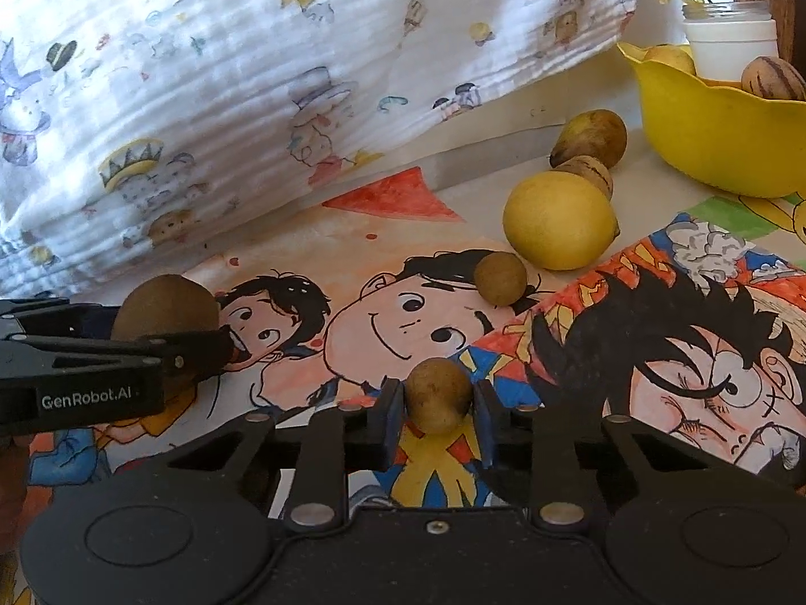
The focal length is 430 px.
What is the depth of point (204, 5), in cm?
14.5
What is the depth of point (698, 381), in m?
0.164
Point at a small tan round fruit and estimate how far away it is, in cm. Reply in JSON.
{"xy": [436, 395], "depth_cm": 13.0}
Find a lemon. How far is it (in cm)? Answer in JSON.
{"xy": [558, 220], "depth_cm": 21.3}
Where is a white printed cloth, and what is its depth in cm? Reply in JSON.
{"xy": [262, 68], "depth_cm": 18.0}
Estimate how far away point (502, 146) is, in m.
0.339
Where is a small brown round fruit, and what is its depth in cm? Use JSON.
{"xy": [500, 278], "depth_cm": 21.2}
